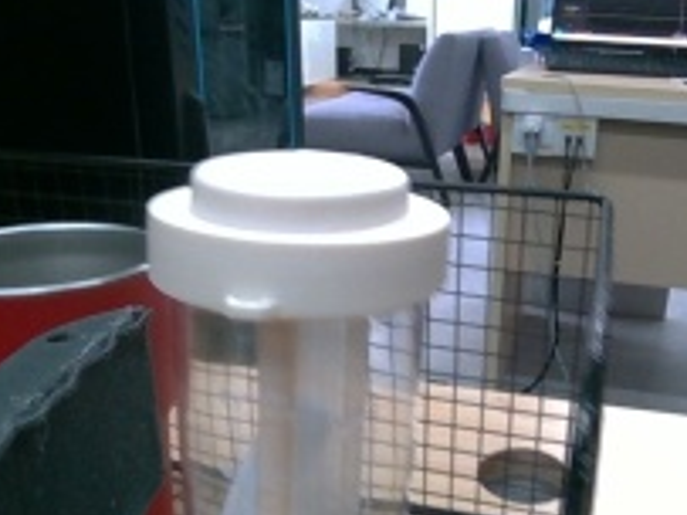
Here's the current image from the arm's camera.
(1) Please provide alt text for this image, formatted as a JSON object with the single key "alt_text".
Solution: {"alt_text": "A transparent container with a white lid stands before a dark wire mesh basket in an indoor workspace."}
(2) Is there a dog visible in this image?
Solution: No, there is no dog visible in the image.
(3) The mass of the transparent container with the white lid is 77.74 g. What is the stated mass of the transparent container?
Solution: 77.74 g
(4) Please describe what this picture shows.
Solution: The picture shows a clear container with a white lid in front of a dark wire mesh basket, with a red object beside it and a chair and desk in the background.
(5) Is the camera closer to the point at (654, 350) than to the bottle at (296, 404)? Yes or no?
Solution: No
